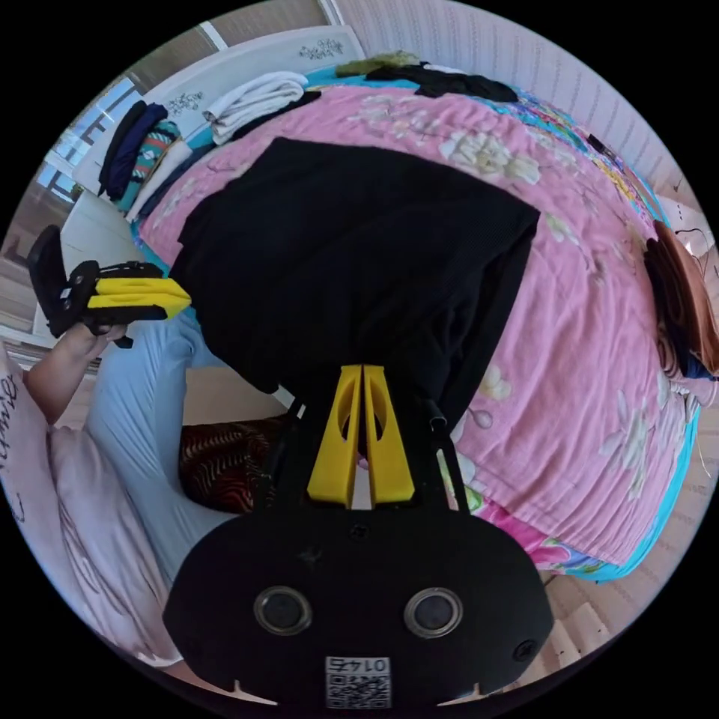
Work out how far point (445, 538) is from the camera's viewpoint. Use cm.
Around 4.1 cm.

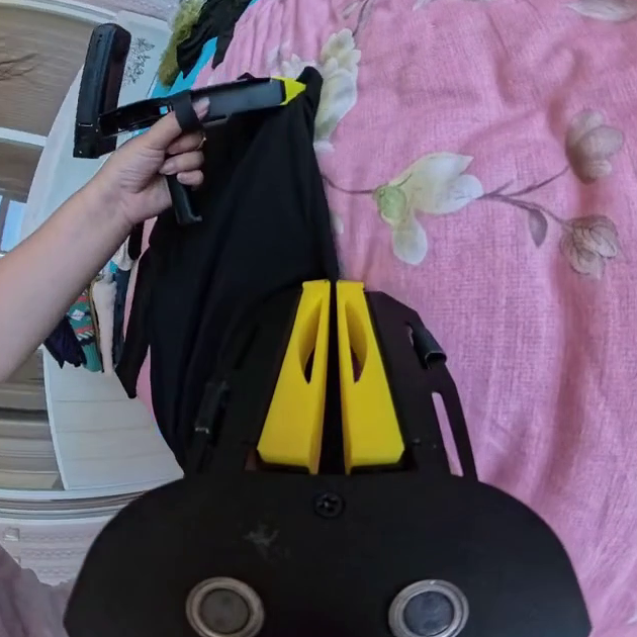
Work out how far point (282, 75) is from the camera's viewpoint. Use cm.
Around 25.0 cm.

